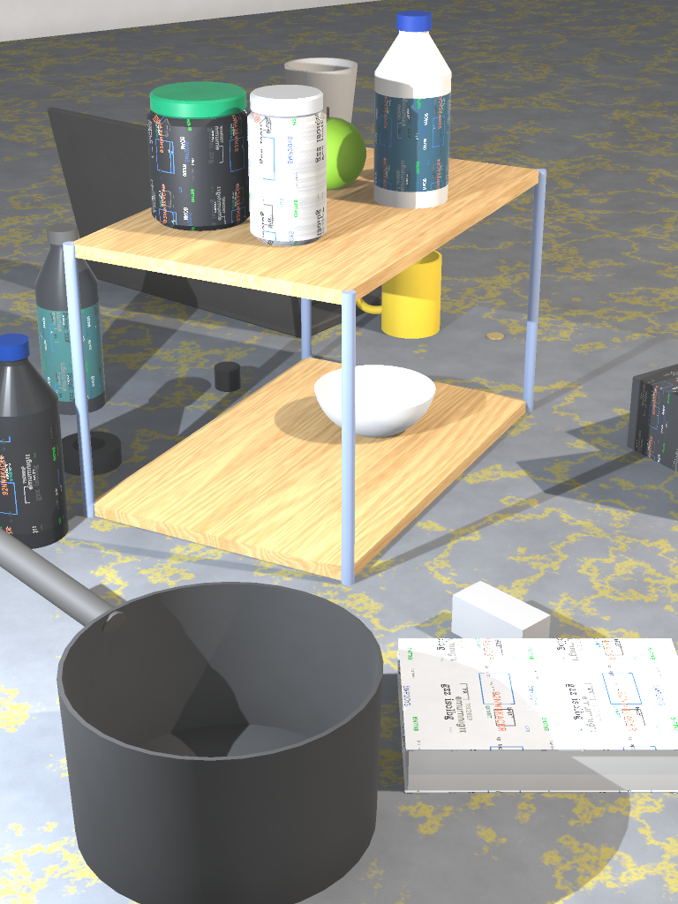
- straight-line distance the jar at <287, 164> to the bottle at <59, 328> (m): 0.4
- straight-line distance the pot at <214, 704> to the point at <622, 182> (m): 1.5
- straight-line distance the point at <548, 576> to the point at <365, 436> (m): 0.3
